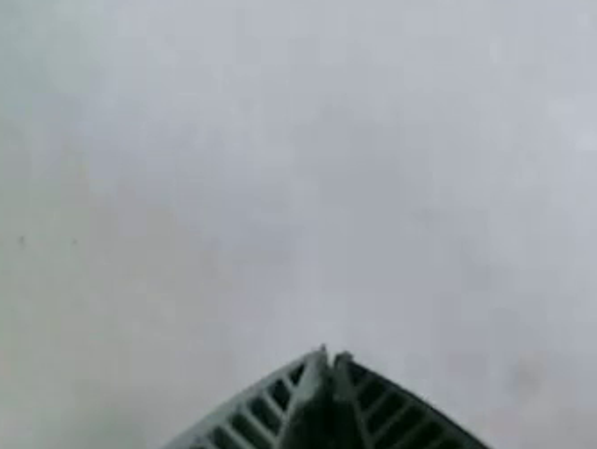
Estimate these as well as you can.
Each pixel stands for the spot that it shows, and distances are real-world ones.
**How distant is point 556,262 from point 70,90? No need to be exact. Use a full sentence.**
Between point 70,90 and point 556,262, the distance is 10 centimetres.

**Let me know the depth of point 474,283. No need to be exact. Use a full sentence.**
The estimated depth of point 474,283 from the camera is 16 centimetres.

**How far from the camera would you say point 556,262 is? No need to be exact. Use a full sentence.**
Point 556,262 lies at roughly 16 centimetres from the camera.

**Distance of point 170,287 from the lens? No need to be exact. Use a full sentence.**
In this image, the depth of point 170,287 is roughly 15 centimetres.

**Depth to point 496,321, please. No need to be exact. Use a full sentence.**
Judging by eye, point 496,321 is 15 centimetres from the camera.

